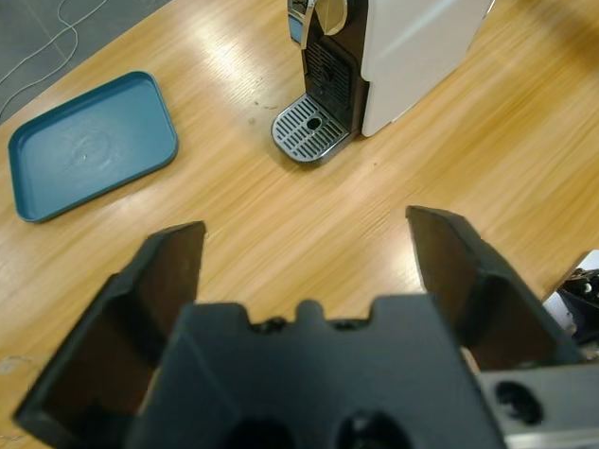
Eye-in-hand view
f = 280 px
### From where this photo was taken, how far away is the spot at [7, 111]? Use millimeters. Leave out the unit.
1513

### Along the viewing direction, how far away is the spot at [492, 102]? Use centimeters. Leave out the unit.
37.3

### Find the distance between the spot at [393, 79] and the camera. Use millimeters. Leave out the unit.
298

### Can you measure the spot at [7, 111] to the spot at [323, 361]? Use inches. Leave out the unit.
88.3

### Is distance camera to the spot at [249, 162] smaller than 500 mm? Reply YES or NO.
YES.

